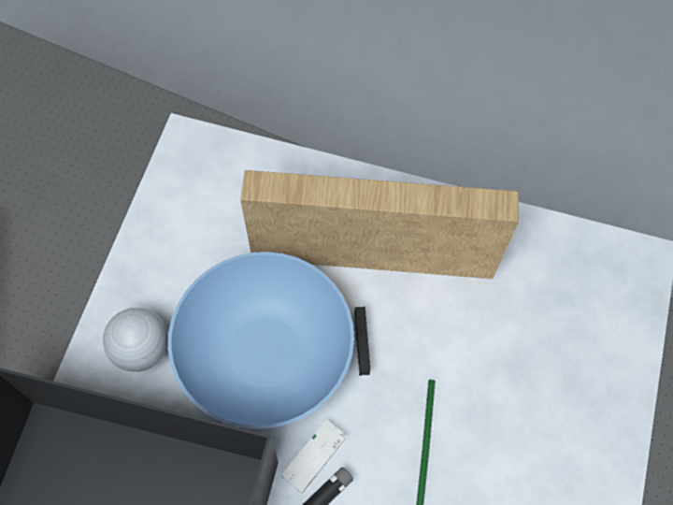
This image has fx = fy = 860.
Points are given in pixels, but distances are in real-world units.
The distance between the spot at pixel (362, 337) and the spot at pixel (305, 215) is 0.13 m.
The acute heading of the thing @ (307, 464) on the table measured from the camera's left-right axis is 51 deg.
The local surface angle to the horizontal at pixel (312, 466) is 0 deg.
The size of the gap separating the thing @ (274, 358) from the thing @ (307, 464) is 0.02 m.
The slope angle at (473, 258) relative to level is 90 deg.
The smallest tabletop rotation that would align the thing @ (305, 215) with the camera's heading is 86 deg.
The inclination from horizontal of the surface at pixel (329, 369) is 50 deg.
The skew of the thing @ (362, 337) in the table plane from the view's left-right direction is 86 deg.
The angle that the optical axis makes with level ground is 66 deg.
